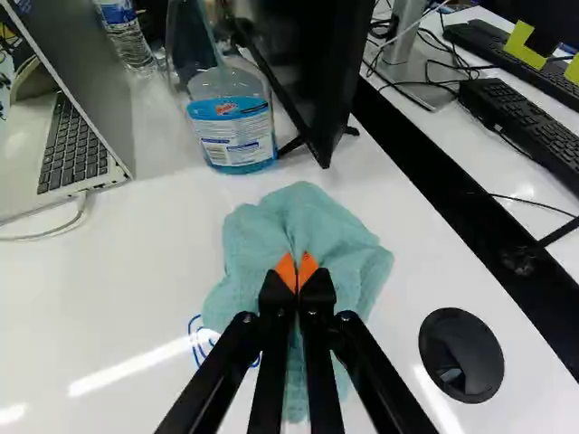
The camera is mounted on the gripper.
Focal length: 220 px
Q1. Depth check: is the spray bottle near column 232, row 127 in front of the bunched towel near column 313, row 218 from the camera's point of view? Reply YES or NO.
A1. NO

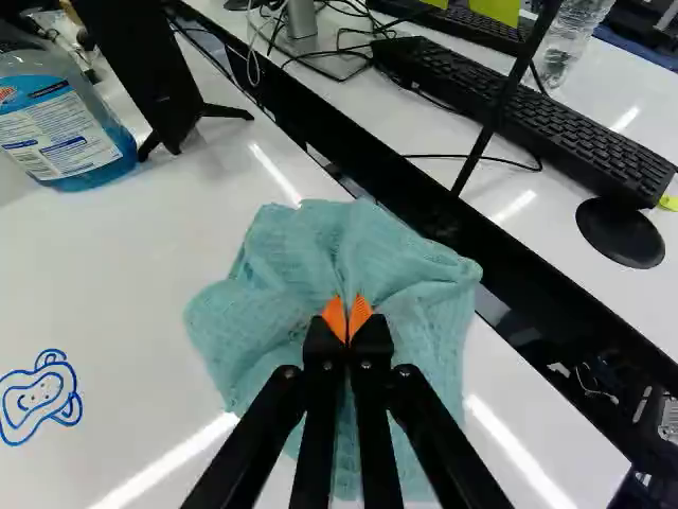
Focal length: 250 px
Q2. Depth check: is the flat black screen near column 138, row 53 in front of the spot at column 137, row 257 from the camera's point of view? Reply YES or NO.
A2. YES

